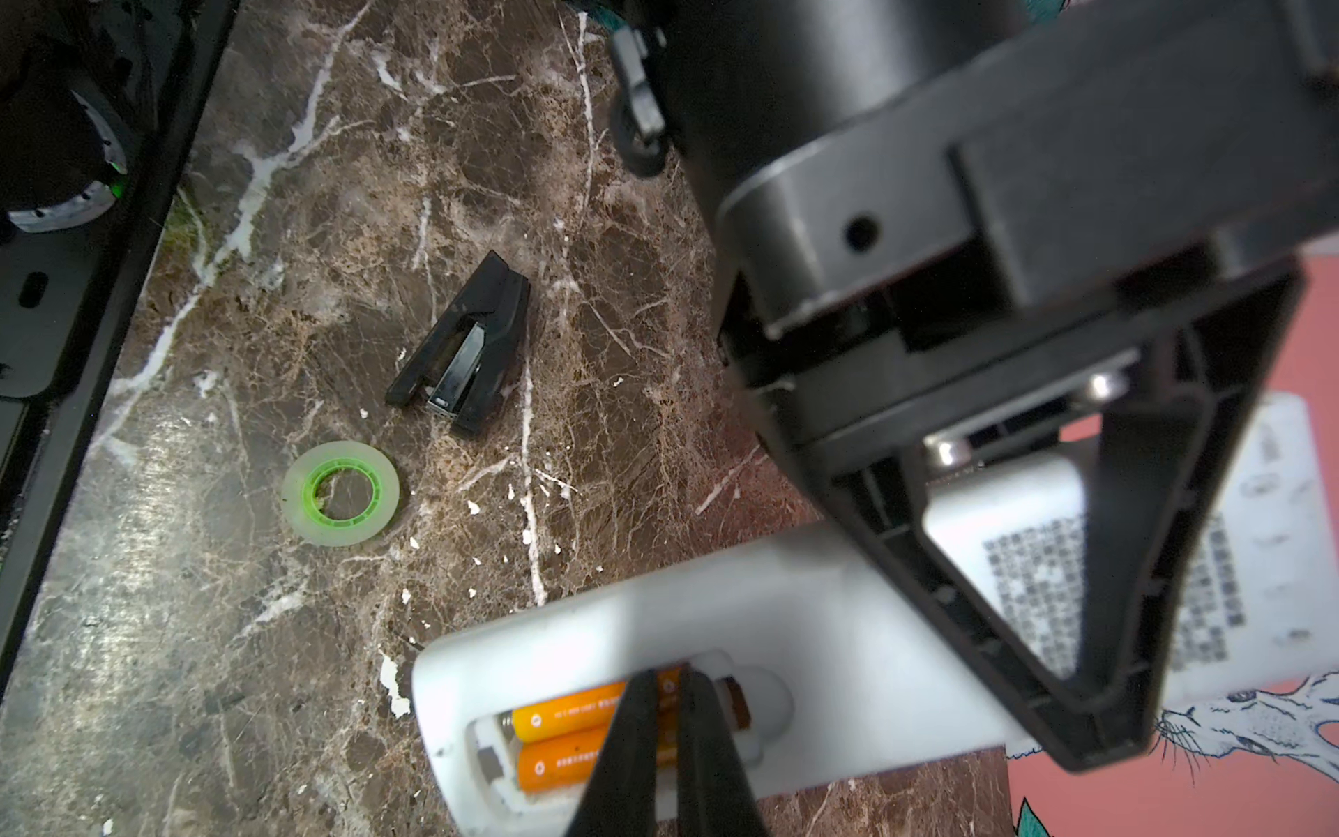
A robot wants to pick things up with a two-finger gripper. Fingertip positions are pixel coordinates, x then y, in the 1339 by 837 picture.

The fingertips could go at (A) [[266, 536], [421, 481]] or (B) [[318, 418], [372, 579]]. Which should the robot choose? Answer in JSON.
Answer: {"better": "A", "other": "slips"}

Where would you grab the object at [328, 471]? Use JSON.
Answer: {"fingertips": [[281, 555], [399, 442]]}

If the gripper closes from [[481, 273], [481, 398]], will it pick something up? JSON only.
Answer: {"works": false, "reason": "too_narrow"}

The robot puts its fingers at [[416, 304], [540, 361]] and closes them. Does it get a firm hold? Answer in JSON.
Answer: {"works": true}

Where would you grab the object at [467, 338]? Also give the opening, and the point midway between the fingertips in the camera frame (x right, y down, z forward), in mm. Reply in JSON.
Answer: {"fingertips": [[419, 320], [522, 379]], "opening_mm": 66, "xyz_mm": [-118, -47, 290]}

